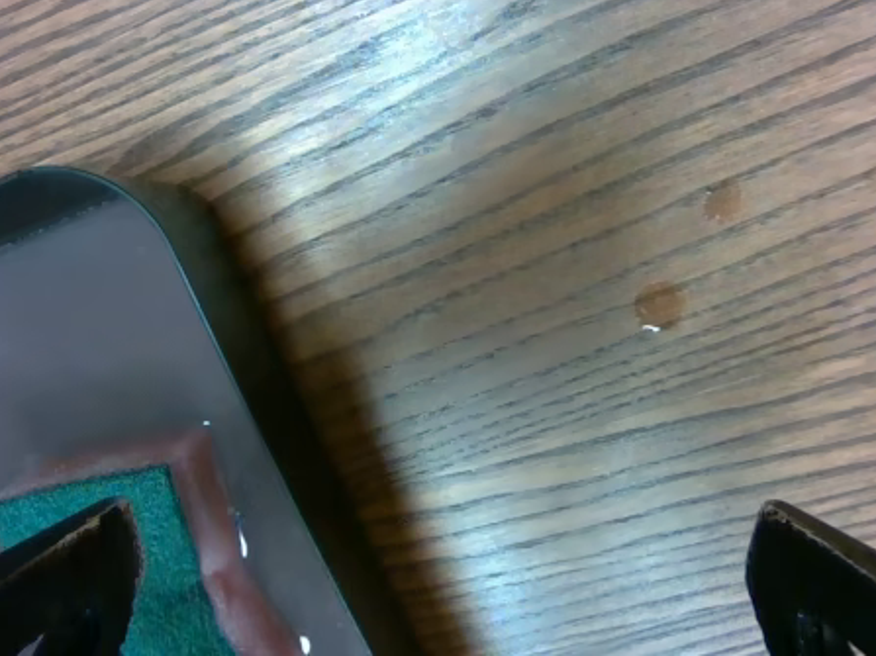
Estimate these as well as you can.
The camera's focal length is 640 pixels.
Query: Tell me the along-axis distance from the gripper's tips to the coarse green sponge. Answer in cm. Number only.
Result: 4.8
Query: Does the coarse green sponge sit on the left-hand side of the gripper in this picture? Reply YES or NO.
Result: YES
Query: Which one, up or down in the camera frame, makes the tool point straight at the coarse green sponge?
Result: down
